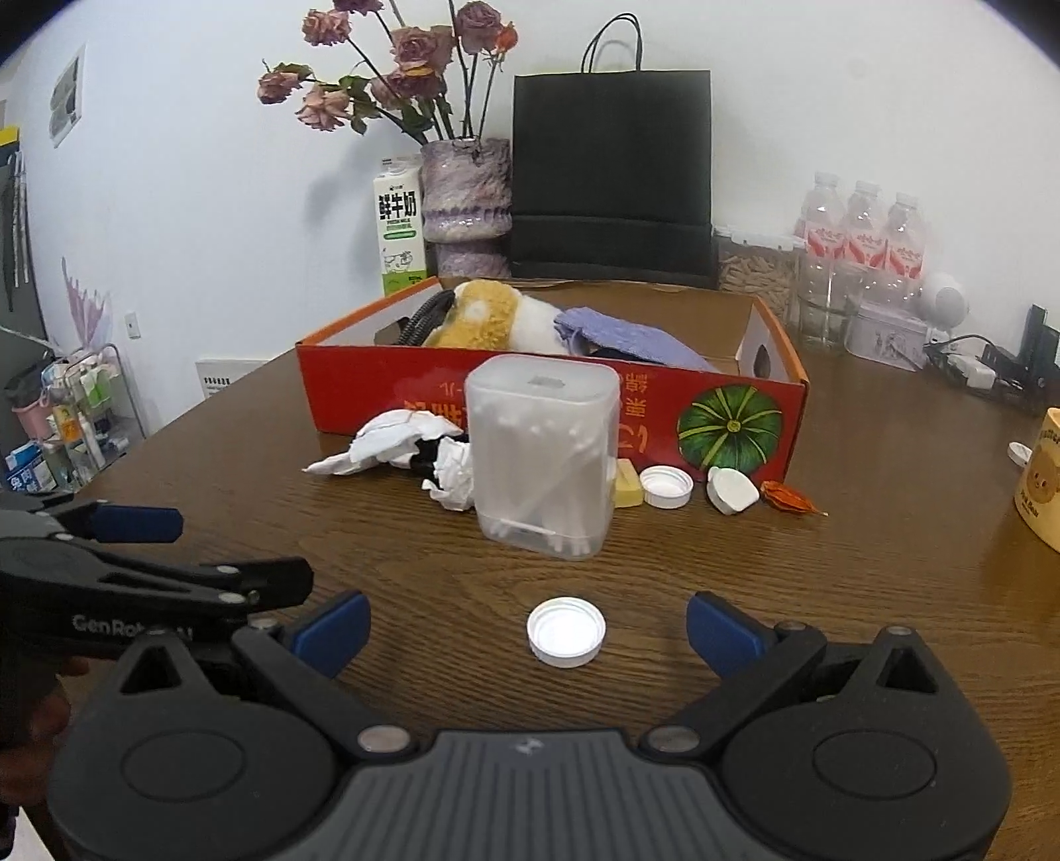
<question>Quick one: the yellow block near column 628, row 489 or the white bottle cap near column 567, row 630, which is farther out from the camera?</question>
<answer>The yellow block</answer>
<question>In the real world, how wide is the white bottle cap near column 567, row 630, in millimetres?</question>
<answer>31 mm</answer>
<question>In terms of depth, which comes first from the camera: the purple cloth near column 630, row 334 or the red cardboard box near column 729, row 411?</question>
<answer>The red cardboard box</answer>
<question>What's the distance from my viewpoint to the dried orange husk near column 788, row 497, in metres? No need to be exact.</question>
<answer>0.25 m</answer>
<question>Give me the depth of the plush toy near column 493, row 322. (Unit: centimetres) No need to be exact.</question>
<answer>36 cm</answer>
